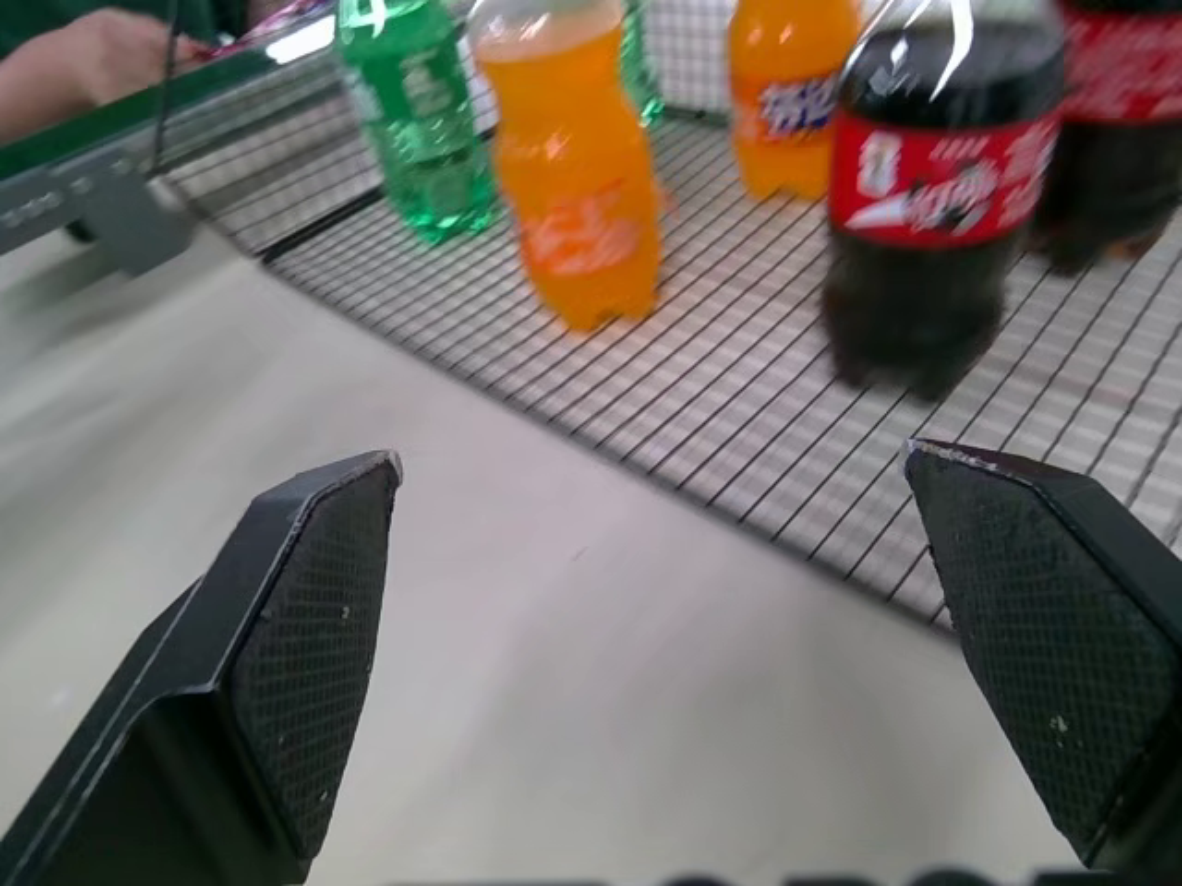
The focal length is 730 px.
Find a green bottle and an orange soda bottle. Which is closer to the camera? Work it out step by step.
Green bottle: pixel (396, 45), depth: about 36.4 cm
Orange soda bottle: pixel (573, 161), depth: about 28.4 cm
Comparison: 28.4 < 36.4
Answer: orange soda bottle
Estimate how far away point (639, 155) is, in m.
0.301
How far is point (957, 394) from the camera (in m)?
0.268
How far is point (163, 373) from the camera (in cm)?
38.1
